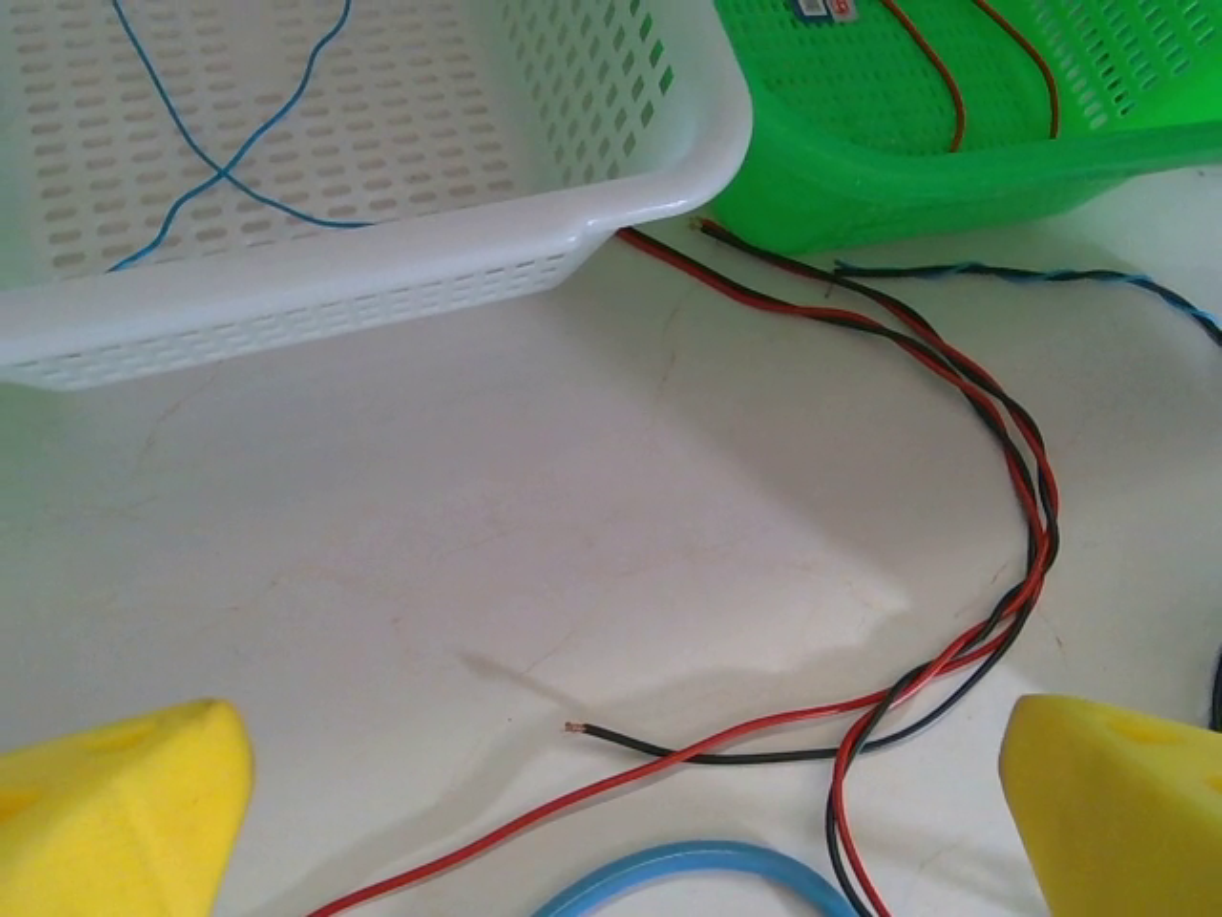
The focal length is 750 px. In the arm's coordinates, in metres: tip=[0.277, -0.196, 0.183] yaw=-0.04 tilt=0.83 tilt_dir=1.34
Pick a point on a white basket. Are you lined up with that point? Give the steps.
White basket: pixel (503, 132)
Spot straight below the gripper: (522, 738)
Offset right in the image ≈ -0.018 m
Offset up in the image ≈ 0.235 m
Image right, in the arm's axes = (cos(yaw), sin(yaw)) = (cos(-0.04), sin(-0.04)) = (0.999, -0.040)
Image up, in the arm's axes = (-sin(yaw), cos(yaw)) = (0.040, 0.999)
Move = offset right * image right + offset up * image up = -0.018 * (0.999, -0.040) + 0.235 * (0.040, 0.999) = (-0.009, 0.235) m
Target = tip + move = (0.277, -0.196) + (-0.009, 0.235) = (0.268, 0.039) m
Distance to move = sqrt((-0.009)^2 + 0.235^2) = 0.235 m
Lined up (within 0.02 m)? 0.235 >= 0.02, so no
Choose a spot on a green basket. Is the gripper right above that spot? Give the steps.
Green basket: pixel (846, 167)
Spot straight below the gripper: (522, 738)
Offset right in the image ≈ 0.082 m
Offset up in the image ≈ 0.157 m
Image right, in the arm's axes = (cos(yaw), sin(yaw)) = (cos(-0.04), sin(-0.04)) = (0.999, -0.040)
Image up, in the arm's axes = (-sin(yaw), cos(yaw)) = (0.040, 0.999)
Move = offset right * image right + offset up * image up = 0.082 * (0.999, -0.040) + 0.157 * (0.040, 0.999) = (0.088, 0.154) m
Target = tip + move = (0.277, -0.196) + (0.088, 0.154) = (0.365, -0.042) m
Distance to move = sqrt(0.088^2 + 0.154^2) = 0.177 m
Lined up (within 0.02 m)? 0.177 >= 0.02, so no
